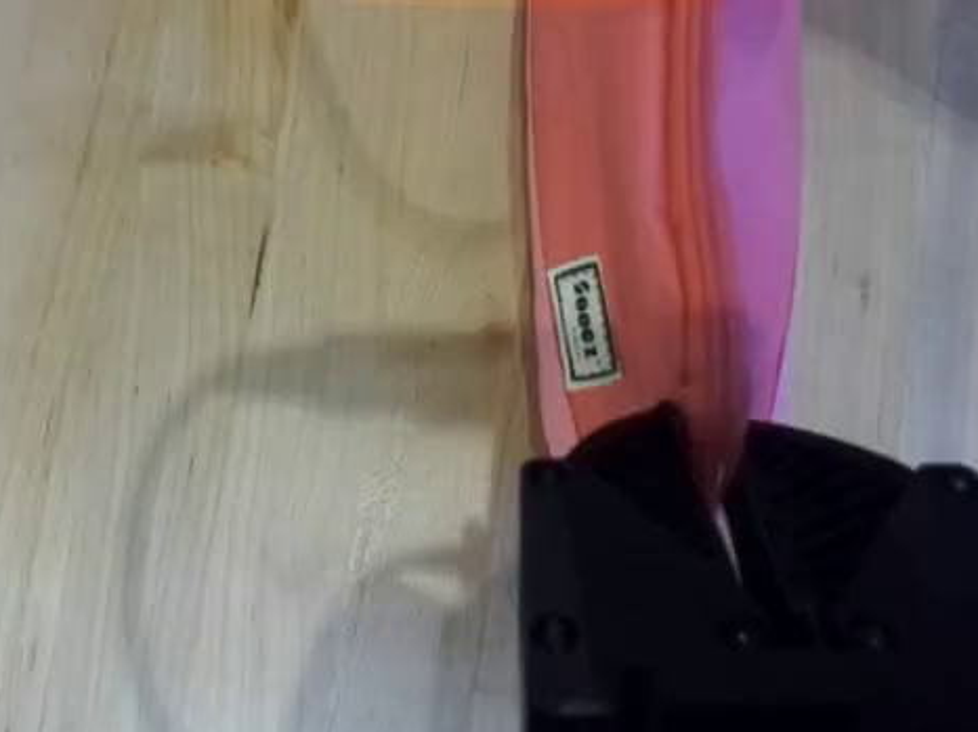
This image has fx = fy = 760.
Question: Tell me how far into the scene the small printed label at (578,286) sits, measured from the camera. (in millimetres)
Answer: 218

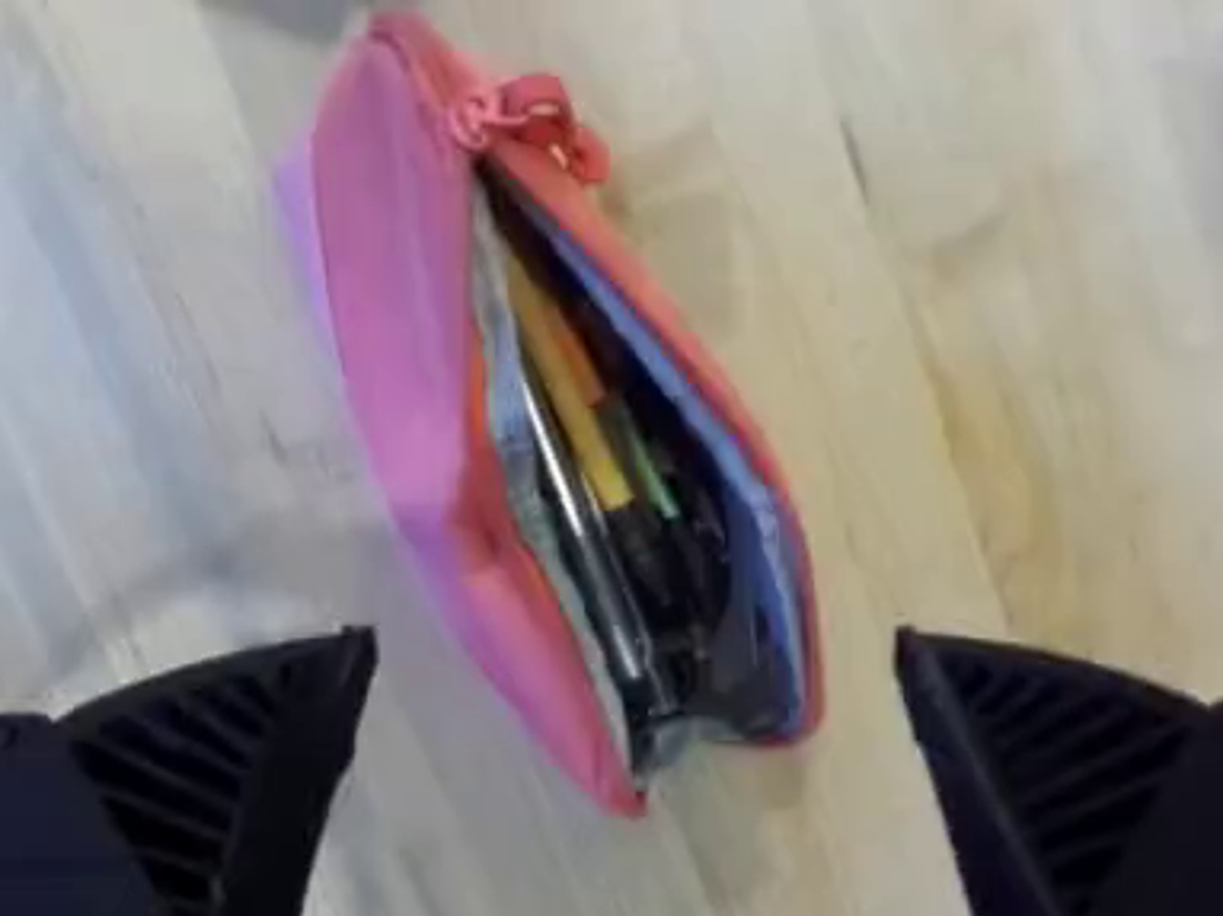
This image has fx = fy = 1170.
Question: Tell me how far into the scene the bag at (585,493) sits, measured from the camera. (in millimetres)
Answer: 345

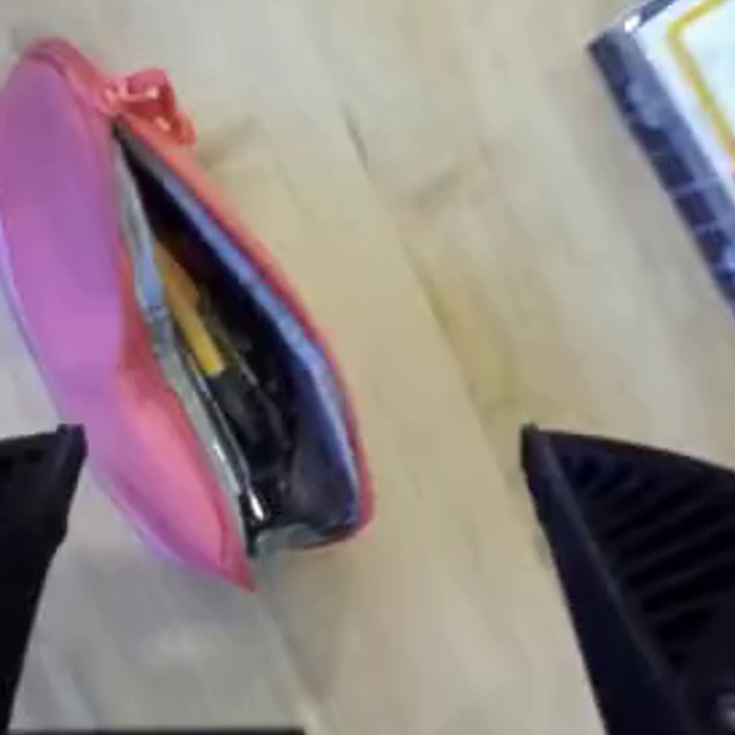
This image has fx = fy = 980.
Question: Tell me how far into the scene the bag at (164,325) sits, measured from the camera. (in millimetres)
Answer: 350

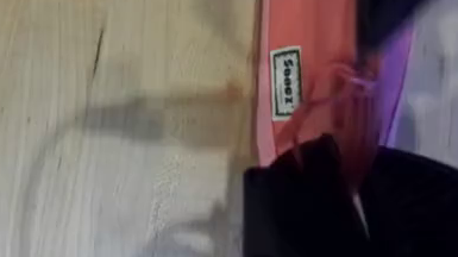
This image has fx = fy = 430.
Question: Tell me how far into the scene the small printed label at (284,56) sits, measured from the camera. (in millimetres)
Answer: 203

